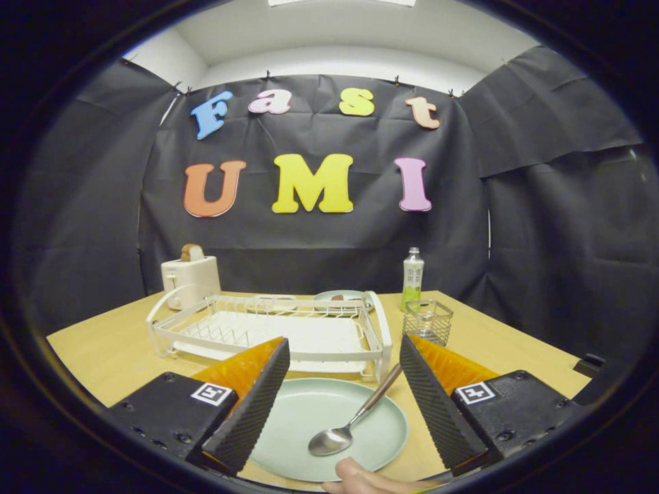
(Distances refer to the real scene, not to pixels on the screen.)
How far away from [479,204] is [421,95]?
86.4 centimetres

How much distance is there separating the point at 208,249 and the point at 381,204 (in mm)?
804

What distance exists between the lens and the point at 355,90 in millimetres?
927

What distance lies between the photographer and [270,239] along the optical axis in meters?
0.916

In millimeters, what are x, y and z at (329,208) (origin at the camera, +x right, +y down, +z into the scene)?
(-3, -186, 932)

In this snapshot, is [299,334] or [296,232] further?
[296,232]

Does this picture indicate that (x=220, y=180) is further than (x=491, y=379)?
Yes

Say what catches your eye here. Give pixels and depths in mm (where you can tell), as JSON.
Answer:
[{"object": "white dish rack", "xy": [271, 329], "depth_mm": 463}, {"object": "white toaster", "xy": [190, 274], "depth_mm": 539}, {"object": "bottle", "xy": [412, 276], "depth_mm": 588}, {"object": "small wire basket", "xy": [428, 320]}, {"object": "pale green plate", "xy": [312, 429]}]

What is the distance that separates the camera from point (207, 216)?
886 mm

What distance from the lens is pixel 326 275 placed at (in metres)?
0.931

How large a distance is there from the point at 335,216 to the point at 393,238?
0.906ft

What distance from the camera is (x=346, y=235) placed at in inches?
36.70

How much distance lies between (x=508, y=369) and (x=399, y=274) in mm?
735

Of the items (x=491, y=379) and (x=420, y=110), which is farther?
(x=420, y=110)

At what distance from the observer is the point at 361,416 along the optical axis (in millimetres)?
191

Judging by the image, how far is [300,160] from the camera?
918 mm

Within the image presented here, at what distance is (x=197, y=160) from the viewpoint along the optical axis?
0.869m

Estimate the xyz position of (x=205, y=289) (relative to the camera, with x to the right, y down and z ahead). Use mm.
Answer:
(-400, 153, 617)
